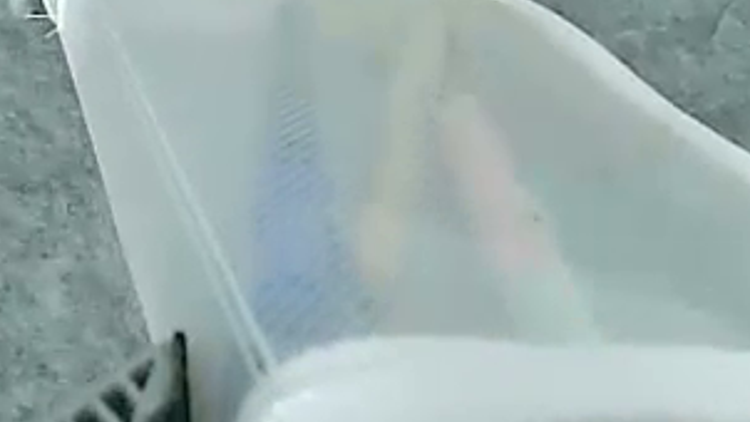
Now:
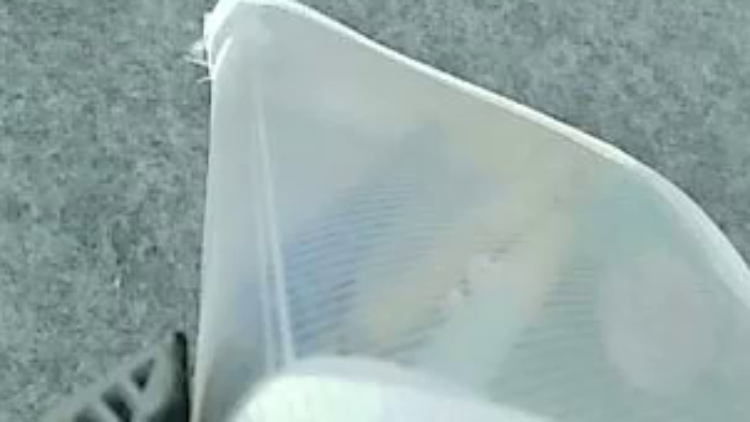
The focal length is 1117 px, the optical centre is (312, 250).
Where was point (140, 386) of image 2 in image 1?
on the gripper
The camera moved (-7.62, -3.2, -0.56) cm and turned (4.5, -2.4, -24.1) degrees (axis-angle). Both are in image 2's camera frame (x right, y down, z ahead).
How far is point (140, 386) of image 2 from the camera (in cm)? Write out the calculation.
In image 1: it moves with the camera, so can't triangulate
Depth ~ 12.3 cm
